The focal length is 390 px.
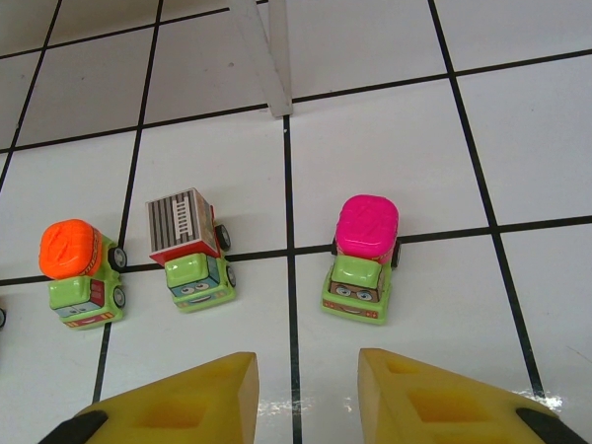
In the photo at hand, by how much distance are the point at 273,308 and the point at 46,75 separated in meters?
0.267

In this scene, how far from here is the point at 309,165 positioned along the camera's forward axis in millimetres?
222

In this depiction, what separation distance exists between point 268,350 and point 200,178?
10.9cm

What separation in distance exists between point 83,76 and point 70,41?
4.8 centimetres

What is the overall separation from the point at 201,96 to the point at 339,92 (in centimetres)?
9.3

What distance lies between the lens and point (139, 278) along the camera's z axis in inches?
8.37

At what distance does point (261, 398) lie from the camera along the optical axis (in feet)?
0.572

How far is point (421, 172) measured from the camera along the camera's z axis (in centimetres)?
20.6

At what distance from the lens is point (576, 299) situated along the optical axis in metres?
0.166

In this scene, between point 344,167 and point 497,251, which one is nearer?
point 497,251

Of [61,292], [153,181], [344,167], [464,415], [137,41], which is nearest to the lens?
[464,415]

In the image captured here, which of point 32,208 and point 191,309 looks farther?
point 32,208

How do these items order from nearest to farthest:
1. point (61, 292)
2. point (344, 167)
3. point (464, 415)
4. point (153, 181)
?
point (464, 415) < point (61, 292) < point (344, 167) < point (153, 181)

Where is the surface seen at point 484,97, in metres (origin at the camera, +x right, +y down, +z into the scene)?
(0.106, -0.070, 0.218)

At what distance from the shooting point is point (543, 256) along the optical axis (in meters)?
0.176

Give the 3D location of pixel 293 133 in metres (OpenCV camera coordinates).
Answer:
(-0.001, -0.052, 0.233)

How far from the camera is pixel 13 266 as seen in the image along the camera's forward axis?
0.765 ft

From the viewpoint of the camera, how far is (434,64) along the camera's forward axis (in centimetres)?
23.4

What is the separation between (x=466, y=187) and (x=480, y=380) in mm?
92

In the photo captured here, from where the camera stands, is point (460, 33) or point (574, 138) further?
point (460, 33)

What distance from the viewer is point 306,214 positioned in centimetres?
20.9

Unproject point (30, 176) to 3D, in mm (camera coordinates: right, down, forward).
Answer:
(-180, -31, 263)

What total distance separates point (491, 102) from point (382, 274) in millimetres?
126
